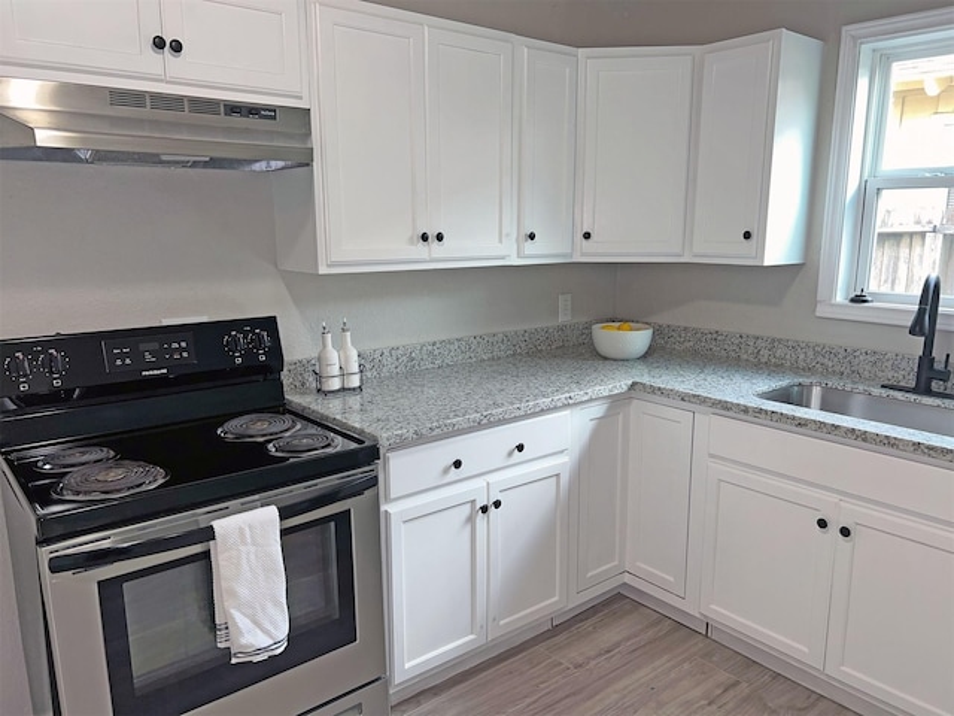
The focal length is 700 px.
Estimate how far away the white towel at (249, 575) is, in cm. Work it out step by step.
Opposite edges: (242, 512), (255, 662)
True span ≈ 34.8 cm
Span in the image = √((255 - 242)² + (662 - 512)²) = 151 px
Depth = focal length × true span / span in the image = 700 × 34.8 / 151 = 161.3 cm
